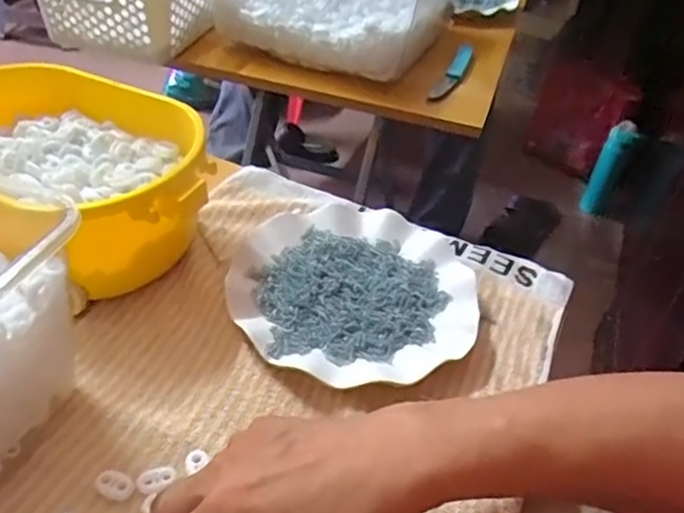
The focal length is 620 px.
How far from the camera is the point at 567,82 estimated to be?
4.428 ft

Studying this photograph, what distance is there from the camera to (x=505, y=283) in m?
0.512

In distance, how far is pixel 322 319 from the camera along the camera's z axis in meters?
0.445

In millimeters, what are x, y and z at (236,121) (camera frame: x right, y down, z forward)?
(-208, -266, 1218)

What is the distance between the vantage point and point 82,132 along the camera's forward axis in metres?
0.518

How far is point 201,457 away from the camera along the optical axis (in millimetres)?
366

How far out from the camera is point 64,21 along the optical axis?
0.771 meters

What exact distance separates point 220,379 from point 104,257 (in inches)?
4.50

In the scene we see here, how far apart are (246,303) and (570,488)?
0.239 m

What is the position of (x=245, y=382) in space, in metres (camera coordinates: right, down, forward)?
(-0.065, 0.085, 0.413)

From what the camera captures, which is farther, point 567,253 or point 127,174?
point 567,253

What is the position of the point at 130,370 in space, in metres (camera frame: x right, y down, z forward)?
(-0.143, 0.077, 0.414)

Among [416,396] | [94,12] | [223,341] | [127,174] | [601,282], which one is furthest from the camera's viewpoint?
[601,282]

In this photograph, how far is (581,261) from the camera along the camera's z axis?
4.565ft

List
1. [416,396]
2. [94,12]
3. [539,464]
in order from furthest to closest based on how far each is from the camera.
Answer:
1. [94,12]
2. [416,396]
3. [539,464]

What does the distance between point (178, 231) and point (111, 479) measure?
0.553ft

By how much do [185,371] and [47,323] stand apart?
0.375 feet

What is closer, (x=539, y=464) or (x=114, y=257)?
(x=539, y=464)

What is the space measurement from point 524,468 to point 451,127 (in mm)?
523

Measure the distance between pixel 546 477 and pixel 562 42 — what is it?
111.5cm

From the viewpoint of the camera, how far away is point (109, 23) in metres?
0.746

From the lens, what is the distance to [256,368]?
417 millimetres

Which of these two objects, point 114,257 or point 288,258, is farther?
point 288,258
